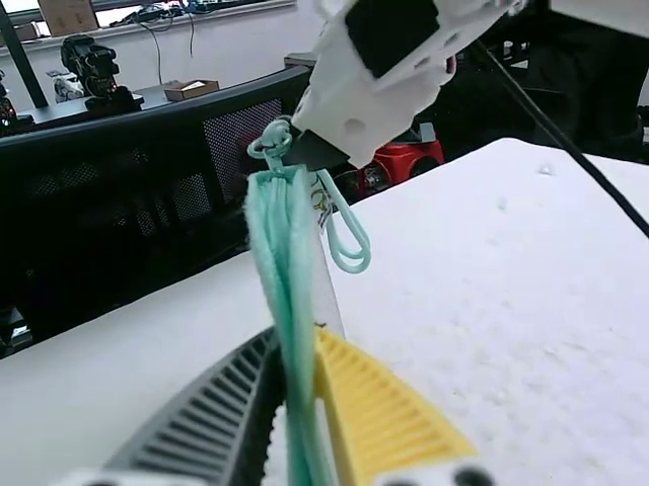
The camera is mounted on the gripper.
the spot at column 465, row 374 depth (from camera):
34.5 centimeters
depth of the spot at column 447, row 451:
8.8 centimeters
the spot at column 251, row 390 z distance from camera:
10.9 centimeters
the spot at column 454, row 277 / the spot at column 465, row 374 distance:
12.0 centimeters
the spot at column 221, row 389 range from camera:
10.7 centimeters
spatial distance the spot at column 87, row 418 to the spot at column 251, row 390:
34.4 centimeters
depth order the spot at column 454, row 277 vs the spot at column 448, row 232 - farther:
the spot at column 448, row 232
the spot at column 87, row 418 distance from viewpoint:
38.1 centimeters
